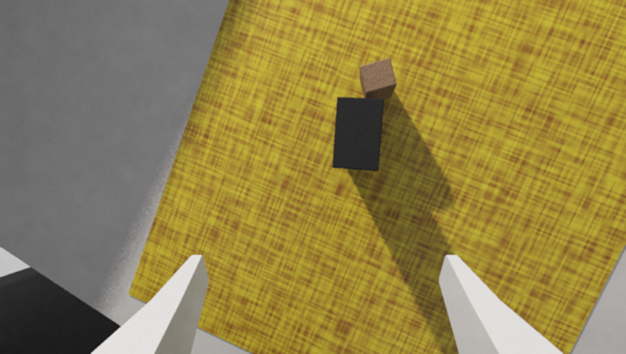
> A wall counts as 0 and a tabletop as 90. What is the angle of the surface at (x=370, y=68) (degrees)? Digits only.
89
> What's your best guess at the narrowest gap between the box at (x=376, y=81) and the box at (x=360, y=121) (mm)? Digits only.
12
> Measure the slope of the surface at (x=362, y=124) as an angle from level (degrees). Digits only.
0
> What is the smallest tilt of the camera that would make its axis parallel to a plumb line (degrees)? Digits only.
9
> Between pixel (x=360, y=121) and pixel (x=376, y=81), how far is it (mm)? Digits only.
68
